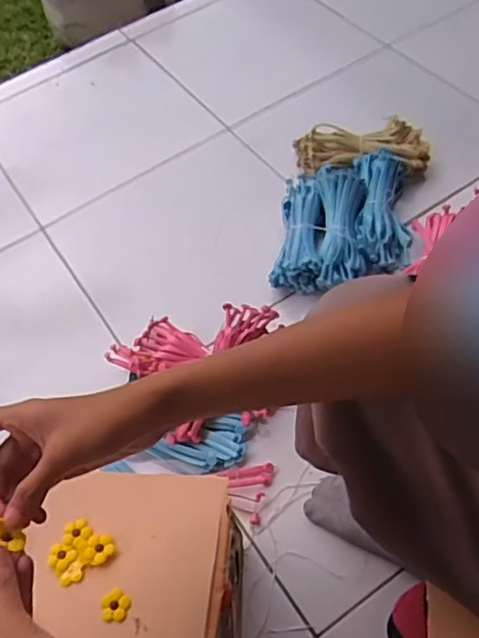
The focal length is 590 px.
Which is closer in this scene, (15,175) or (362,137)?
(362,137)

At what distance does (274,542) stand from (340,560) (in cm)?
8.0

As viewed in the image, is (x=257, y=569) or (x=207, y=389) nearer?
(x=207, y=389)

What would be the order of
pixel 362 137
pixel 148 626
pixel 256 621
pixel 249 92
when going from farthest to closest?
pixel 249 92, pixel 362 137, pixel 256 621, pixel 148 626

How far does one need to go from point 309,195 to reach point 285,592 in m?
0.57

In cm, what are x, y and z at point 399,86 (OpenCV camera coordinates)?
(32.3, -46.9, 121.6)

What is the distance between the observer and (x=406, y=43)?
3.734ft

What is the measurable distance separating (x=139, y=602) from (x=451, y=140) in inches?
45.14

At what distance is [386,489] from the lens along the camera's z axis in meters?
0.42

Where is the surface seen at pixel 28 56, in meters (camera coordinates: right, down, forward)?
(-0.623, -0.773, 1.808)

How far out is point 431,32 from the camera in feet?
3.88

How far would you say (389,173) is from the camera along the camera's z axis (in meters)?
0.89

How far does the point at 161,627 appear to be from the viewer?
0.44 m

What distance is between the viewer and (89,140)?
54.77 inches

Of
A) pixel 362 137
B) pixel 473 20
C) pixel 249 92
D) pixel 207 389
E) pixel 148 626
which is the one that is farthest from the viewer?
pixel 249 92

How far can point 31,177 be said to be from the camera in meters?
1.44

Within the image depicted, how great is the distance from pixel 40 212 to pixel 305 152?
0.78m

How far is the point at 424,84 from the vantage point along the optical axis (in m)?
1.20

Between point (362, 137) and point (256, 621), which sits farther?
point (362, 137)

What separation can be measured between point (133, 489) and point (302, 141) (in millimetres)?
701

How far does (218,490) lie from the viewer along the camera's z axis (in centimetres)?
48.7

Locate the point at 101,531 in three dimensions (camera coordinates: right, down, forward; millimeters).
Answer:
(-115, 177, 485)

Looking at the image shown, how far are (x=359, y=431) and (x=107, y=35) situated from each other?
1.17m
